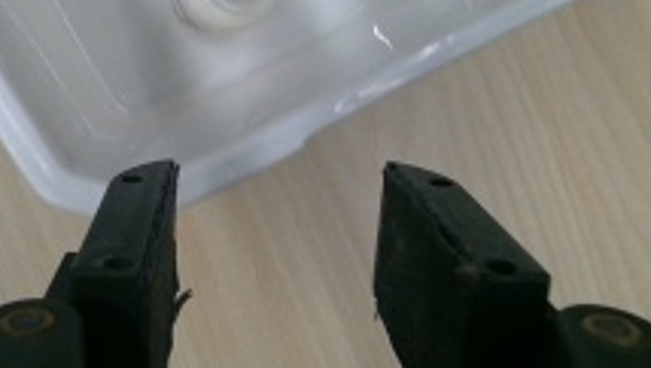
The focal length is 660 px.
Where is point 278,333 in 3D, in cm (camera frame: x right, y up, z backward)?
(-2.1, -6.4, -28.6)

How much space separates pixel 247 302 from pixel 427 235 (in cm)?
20.1

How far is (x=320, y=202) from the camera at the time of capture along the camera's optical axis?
282 mm

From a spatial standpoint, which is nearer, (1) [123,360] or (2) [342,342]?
(1) [123,360]

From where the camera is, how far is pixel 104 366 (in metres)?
0.074

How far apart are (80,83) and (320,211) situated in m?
0.112

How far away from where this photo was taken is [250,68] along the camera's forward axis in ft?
0.857

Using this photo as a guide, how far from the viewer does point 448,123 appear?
0.293 m

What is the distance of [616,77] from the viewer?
31.0cm

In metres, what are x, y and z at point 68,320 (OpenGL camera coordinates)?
(-0.027, -0.015, -0.067)

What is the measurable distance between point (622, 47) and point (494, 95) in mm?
61

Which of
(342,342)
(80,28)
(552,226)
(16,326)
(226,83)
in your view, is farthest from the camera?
(552,226)

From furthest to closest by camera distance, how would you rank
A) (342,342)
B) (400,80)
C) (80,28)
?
(342,342) > (80,28) > (400,80)

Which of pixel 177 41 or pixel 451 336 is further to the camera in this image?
pixel 177 41

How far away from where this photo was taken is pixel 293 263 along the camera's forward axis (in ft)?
0.929

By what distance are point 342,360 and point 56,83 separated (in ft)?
0.556

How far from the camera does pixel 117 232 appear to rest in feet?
0.270

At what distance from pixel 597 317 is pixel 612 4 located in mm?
261

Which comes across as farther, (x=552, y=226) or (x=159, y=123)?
(x=552, y=226)

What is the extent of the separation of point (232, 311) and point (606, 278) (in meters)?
0.172

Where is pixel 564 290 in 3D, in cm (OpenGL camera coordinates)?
(10.5, -4.8, -32.3)

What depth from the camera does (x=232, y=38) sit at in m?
0.257

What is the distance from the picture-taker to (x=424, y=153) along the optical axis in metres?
0.293
